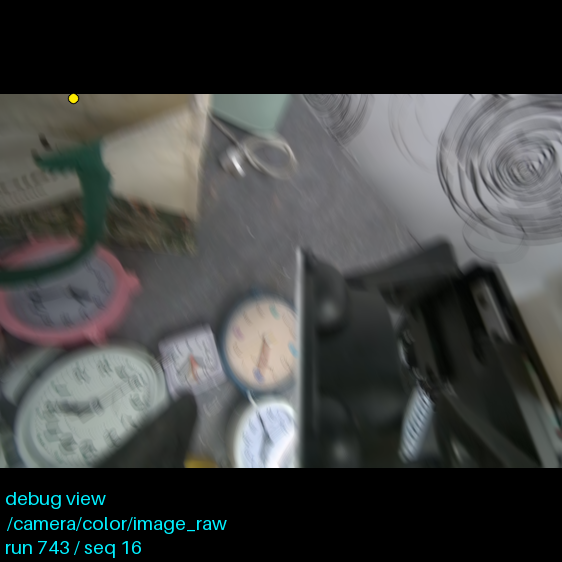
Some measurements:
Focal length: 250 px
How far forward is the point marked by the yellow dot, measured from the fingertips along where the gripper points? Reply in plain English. Looks like 24.0 cm.
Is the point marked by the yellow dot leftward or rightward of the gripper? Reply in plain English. Left.
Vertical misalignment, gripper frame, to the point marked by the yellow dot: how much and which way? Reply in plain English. That's 10.7 cm up, gripper frame.
